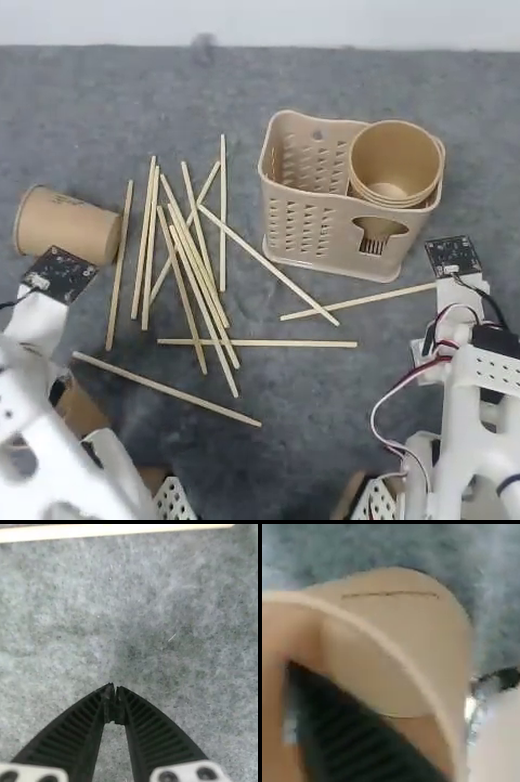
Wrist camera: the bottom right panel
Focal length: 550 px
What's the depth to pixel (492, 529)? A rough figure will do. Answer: 18 cm.
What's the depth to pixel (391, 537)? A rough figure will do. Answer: 18 cm.
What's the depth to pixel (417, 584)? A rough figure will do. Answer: 17 cm.
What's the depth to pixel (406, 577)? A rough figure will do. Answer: 18 cm.
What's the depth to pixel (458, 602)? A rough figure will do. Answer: 19 cm.
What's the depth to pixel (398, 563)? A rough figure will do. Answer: 19 cm.
